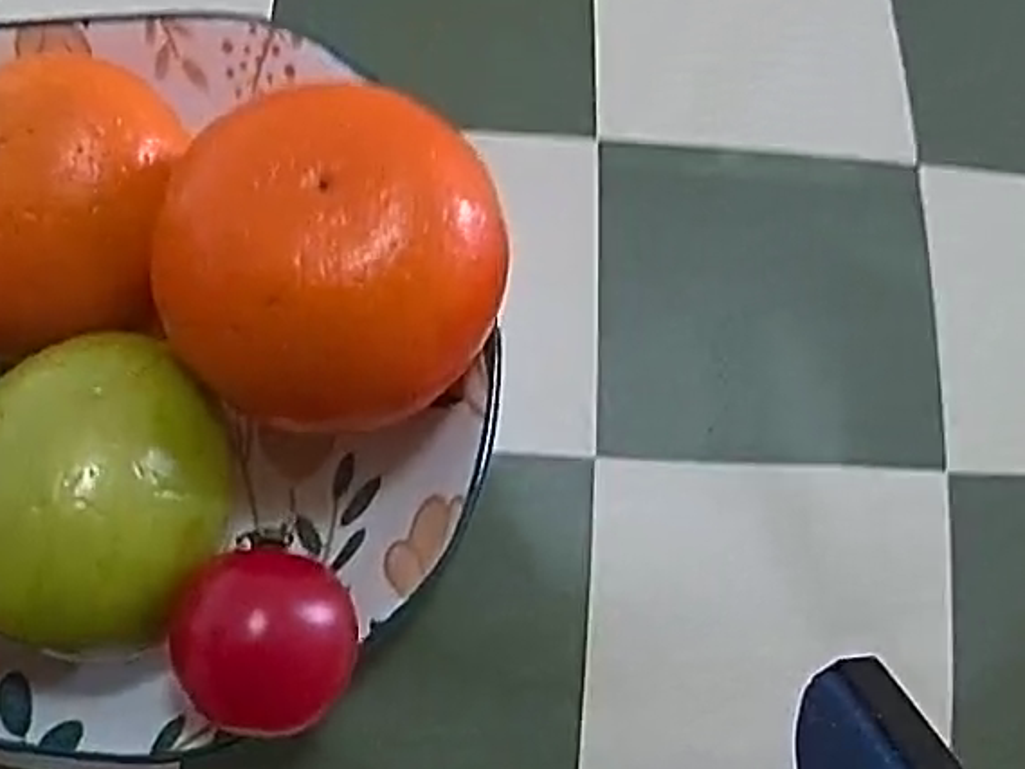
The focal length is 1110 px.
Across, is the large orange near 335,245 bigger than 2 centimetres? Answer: yes
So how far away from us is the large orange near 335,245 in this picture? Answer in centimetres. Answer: Roughly 17.8 centimetres.
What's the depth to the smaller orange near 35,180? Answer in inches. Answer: It's 7.7 inches away.
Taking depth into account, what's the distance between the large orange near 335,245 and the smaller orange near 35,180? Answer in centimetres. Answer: They're about 6.1 centimetres apart.
